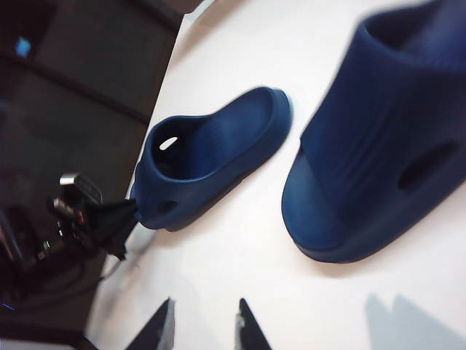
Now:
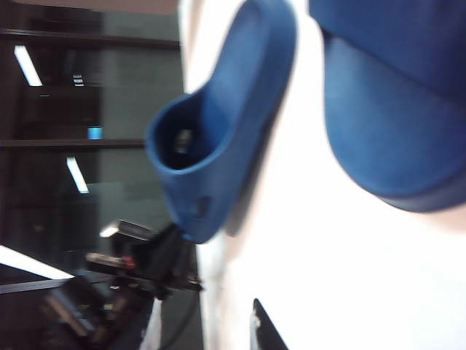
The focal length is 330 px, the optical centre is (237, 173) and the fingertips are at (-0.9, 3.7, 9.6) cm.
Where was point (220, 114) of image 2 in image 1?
[209, 148]
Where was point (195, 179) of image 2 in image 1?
[175, 187]
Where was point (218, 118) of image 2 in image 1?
[207, 149]
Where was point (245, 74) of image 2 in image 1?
[242, 134]
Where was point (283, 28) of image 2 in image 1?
[281, 127]
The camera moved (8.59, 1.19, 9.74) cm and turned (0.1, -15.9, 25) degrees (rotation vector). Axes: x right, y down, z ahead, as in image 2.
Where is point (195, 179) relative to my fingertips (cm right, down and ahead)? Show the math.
Same point in image 1: (175, 187)
Lens distortion: small
Without the rotation = (175, 187) rotated by (-0.1, 15.9, -25) degrees = (276, 192)
Parallax in x = 276 - 195 = 81 px
Pixels from centre = 276 - 237 = 39 px
Depth = (focal length * move right - pixels from centre * move ahead) / parallax = (330 * 8.59 - 39 * 9.74) / 81 = (2834.7 - 379.86) / 81 = 2454.84 / 81 = 30.3 cm
Right of the camera = (x - centre x) * depth / focal length = (195 - 237) * 30.3 / 330 = -3.9 cm
Down from the camera = (y - centre y) * depth / focal length = (179 - 173) * 30.3 / 330 = 0.6 cm
From the fingertips = (right, down, depth) - fingertips = (-3.9, 0.6, 30.3) - (-0.9, 3.7, 9.6) = (-3.0, -3.1, 20.7) cm
If I closed now, would that point be between the fingertips? no
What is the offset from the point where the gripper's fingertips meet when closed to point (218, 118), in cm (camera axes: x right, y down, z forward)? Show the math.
Same point in image 1: (207, 149)
Lens distortion: small
Without the rotation = (207, 149) rotated by (-0.1, 15.9, -25) degrees = (289, 145)
Parallax in x = 289 - 218 = 71 px
Pixels from centre = 289 - 237 = 52 px
Depth = (focal length * move right - pixels from centre * move ahead) / parallax = (330 * 8.59 - 52 * 9.74) / 71 = (2834.7 - 506.48) / 71 = 2328.22 / 71 = 32.8 cm
Right of the camera = (x - centre x) * depth / focal length = (218 - 237) * 32.8 / 330 = -1.9 cm
Down from the camera = (y - centre y) * depth / focal length = (118 - 173) * 32.8 / 330 = -5.5 cm
From the fingertips = (right, down, depth) - fingertips = (-1.9, -5.5, 32.8) - (-0.9, 3.7, 9.6) = (-1.0, -9.2, 23.2) cm
If I closed now, would that point be between the fingertips? no
